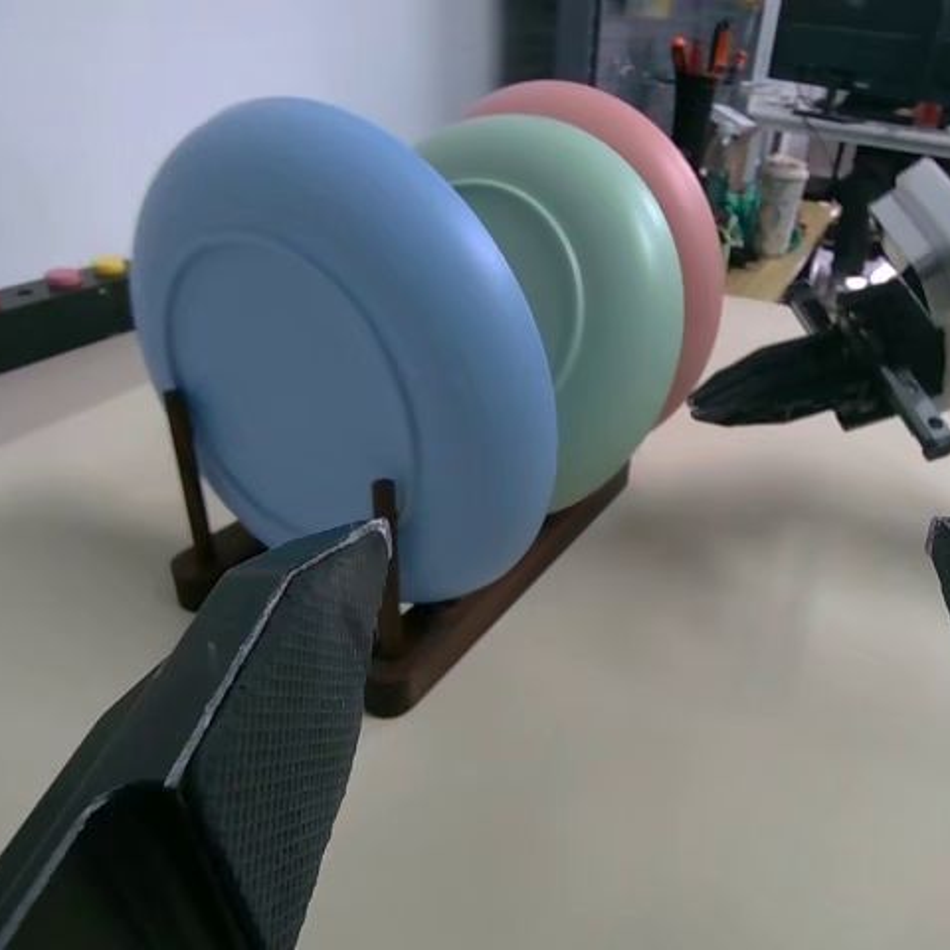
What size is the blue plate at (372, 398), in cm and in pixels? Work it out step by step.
Real span ≈ 16.7 cm
Edge pixels: (217, 118), (476, 587)
Span in pixels = √((476 − 217)² + (587 − 118)²) = 536 px
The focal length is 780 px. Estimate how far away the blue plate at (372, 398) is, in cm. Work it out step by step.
Depth = focal length × real span ÷ span in pixels = 780 × 16.7 ÷ 536 = 24.3 cm
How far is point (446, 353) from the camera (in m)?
0.22
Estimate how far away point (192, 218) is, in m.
0.23
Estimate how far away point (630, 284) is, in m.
0.28
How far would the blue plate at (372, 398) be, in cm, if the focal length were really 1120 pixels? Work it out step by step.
Depth = focal length × real span ÷ span in pixels = 1120 × 16.7 ÷ 536 = 34.9 cm
